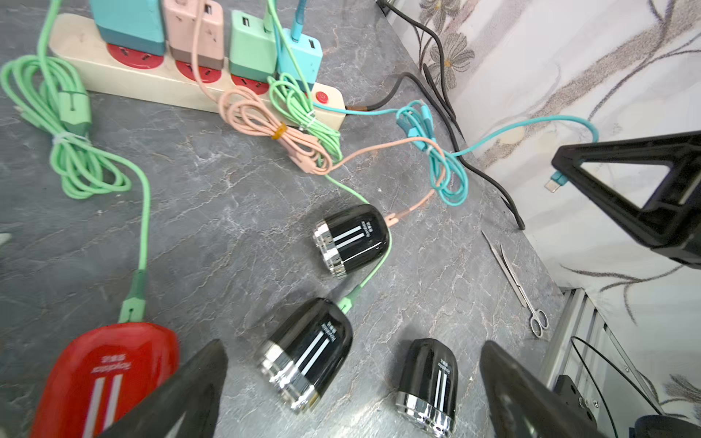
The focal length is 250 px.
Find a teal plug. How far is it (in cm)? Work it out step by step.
Position in the image: (252, 47)
Edges: (230, 45), (275, 47)
Size in the image = √((275 - 230)² + (47 - 45)²) = 45 px
Real size ≈ 3.9 cm
Distance from the camera = focal length · real size / size in the image = 250 · 3.9 / 45 = 21.7 cm
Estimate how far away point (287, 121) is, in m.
0.26
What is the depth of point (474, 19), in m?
0.47
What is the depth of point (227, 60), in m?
0.24
